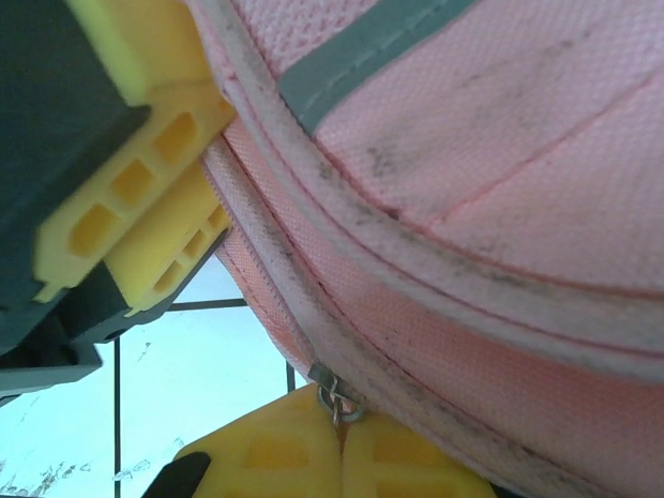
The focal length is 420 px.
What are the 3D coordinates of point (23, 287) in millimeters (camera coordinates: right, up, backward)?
(-47, -6, -64)

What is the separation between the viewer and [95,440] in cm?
22.2

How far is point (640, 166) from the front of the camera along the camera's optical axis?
63 mm

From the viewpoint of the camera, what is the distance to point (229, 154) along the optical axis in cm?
7.5

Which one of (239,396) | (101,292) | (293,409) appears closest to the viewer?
(293,409)

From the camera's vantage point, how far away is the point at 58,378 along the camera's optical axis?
103mm

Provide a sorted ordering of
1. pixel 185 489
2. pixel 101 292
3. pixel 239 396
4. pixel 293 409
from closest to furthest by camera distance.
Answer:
pixel 185 489, pixel 293 409, pixel 101 292, pixel 239 396

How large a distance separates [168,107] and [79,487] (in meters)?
0.243

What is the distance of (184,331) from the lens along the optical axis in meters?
0.214

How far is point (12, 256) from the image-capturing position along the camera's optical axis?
58 millimetres

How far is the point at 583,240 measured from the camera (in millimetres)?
66

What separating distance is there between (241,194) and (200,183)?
0.028m

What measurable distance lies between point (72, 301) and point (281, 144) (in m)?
0.065

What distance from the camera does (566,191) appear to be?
0.067 metres

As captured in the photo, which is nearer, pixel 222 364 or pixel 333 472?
pixel 333 472

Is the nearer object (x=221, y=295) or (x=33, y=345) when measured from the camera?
(x=33, y=345)

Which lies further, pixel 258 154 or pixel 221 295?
pixel 221 295

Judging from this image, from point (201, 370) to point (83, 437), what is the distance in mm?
82

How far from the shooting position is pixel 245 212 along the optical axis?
74 mm

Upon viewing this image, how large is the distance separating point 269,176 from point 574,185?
49mm

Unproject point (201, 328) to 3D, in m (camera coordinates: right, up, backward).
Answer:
(-0.065, -0.040, -0.212)

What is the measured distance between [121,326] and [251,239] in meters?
0.060

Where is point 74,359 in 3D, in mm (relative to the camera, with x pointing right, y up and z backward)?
(-64, -27, -104)
